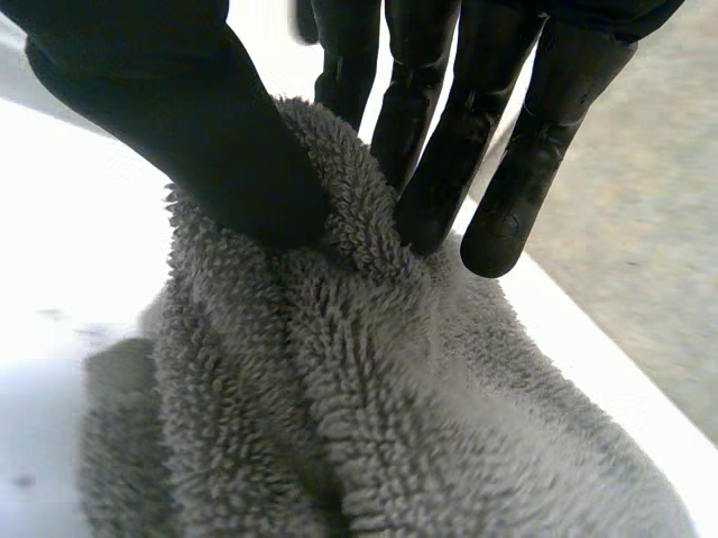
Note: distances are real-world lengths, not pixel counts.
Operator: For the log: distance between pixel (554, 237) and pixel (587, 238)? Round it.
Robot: 5 cm
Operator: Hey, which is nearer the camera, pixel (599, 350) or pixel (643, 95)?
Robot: pixel (599, 350)
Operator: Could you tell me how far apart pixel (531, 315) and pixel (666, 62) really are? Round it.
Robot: 50 cm
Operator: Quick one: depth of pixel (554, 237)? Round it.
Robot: 74 cm
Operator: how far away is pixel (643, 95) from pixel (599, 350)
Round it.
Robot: 42 cm
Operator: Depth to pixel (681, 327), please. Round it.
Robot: 58 cm
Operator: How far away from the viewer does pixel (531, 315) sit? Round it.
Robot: 48 cm
